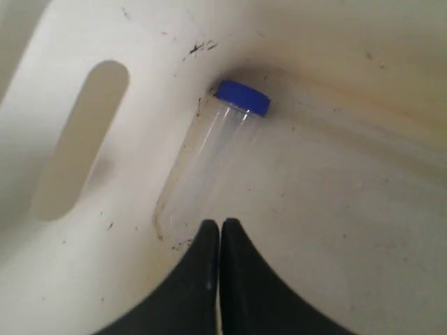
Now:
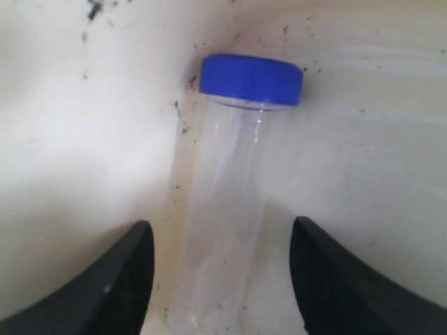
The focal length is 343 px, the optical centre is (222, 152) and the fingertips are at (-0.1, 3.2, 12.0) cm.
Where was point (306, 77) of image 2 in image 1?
[272, 102]
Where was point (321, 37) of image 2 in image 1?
[283, 85]
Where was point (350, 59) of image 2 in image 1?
[293, 101]
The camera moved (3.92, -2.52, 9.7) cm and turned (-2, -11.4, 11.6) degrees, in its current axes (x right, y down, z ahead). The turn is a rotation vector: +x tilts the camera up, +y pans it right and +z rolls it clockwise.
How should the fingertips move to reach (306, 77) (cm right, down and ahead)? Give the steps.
Match in image 1: (272, 102)
Lens distortion: small
Without the rotation = (272, 102) rotated by (2, 11.4, -11.6) degrees = (332, 70)
Disparity in x = 332 - 306 = 26 px
Pixels from centre = 332 - 222 = 110 px
Depth = (focal length · move right - pixels from centre · move ahead) / disparity = (343 · 3.92 - 110 · 9.7) / 26 = (1344.56 - 1067) / 26 = 277.56 / 26 = 10.7 cm
Right of the camera = (x - centre x) · depth / focal length = (306 - 222) · 10.7 / 343 = 2.6 cm
Down from the camera = (y - centre y) · depth / focal length = (77 - 152) · 10.7 / 343 = -2.3 cm
Offset = (right, down, depth) - fingertips = (2.6, -2.3, 10.7) - (-0.1, 3.2, 12.0) = (2.7, -5.5, -1.3) cm
Would the fingertips close on that exact spot? no
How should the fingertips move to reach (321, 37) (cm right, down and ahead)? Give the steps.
Match in image 1: (283, 85)
Lens distortion: small
Without the rotation = (283, 85) rotated by (2, 11.4, -11.6) degrees = (340, 50)
Disparity in x = 340 - 321 = 19 px
Pixels from centre = 340 - 222 = 118 px
Depth = (focal length · move right - pixels from centre · move ahead) / disparity = (343 · 3.92 - 118 · 9.7) / 19 = (1344.56 - 1144.6) / 19 = 199.96 / 19 = 10.5 cm
Right of the camera = (x - centre x) · depth / focal length = (321 - 222) · 10.5 / 343 = 3.0 cm
Down from the camera = (y - centre y) · depth / focal length = (37 - 152) · 10.5 / 343 = -3.5 cm
Offset = (right, down, depth) - fingertips = (3.0, -3.5, 10.5) - (-0.1, 3.2, 12.0) = (3.1, -6.7, -1.5) cm
Would the fingertips close on that exact spot? no
